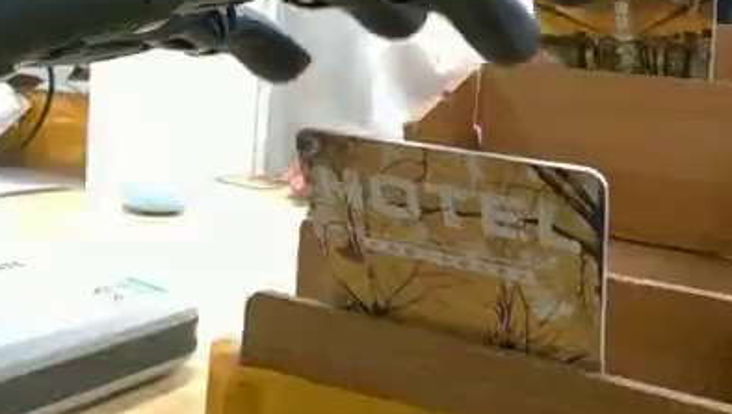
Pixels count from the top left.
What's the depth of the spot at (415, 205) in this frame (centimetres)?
11.6 centimetres.
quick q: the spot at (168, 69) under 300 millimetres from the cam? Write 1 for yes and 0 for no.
0
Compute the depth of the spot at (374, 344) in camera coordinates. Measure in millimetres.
126 millimetres.
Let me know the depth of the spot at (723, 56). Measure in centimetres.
21.8 centimetres.
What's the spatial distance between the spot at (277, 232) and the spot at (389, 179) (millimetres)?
355 millimetres.
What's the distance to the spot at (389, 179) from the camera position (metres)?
0.117 metres.
